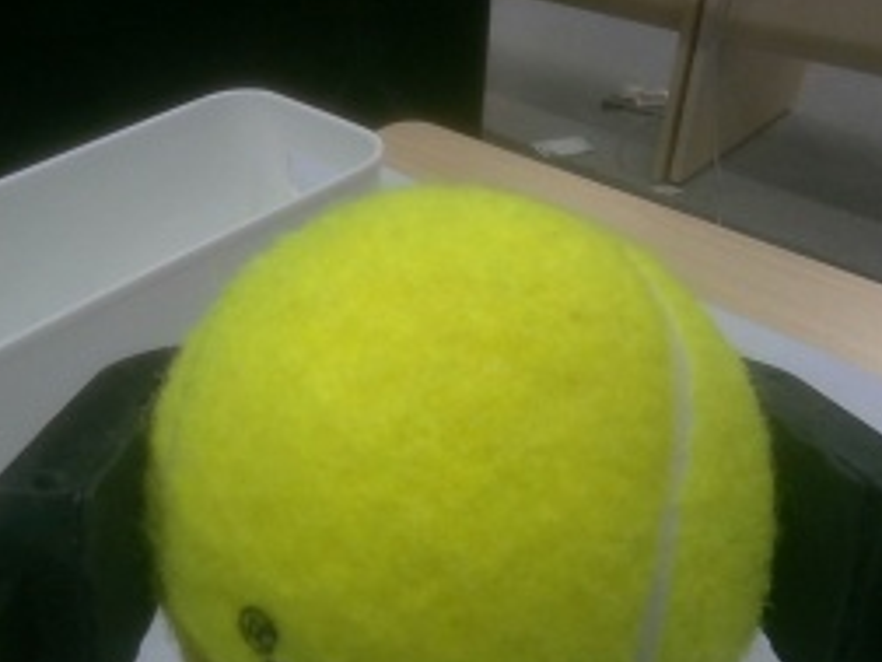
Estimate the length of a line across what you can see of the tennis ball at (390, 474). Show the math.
True span ≈ 6.0 cm
Edges: (152, 474), (768, 474)
Apparent span = 768 - 152 = 616 px
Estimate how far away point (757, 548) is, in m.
0.072
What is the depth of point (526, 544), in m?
0.061
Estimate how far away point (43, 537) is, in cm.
6.6
